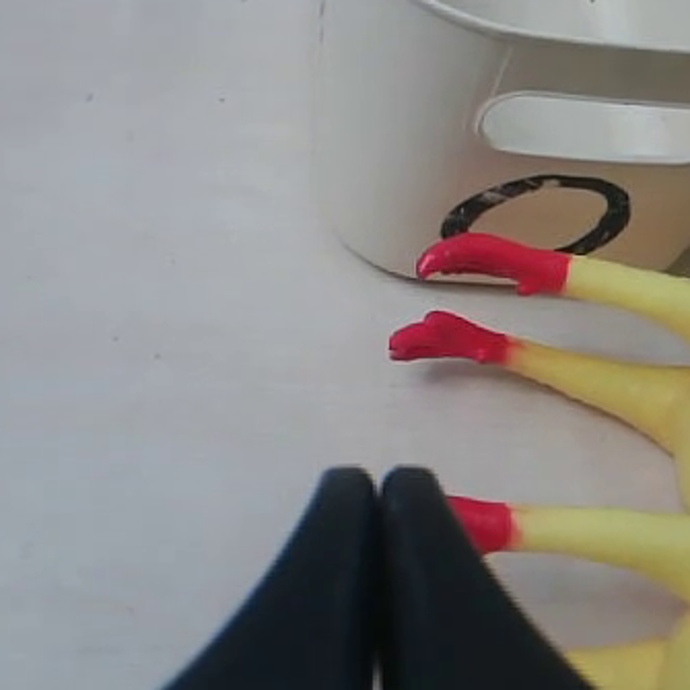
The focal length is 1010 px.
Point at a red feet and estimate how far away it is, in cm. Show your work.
Pixel: (534, 268)
Opposite edges: (428, 251), (564, 274)
Apparent size = √((564 − 428)² + (274 − 251)²) = 138 px
True size ≈ 4.4 cm
Distance from the camera = focal length × true size / apparent size = 1010 × 4.4 / 138 = 32.2 cm
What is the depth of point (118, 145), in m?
0.413
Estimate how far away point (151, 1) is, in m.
0.463
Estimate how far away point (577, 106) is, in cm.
44.8
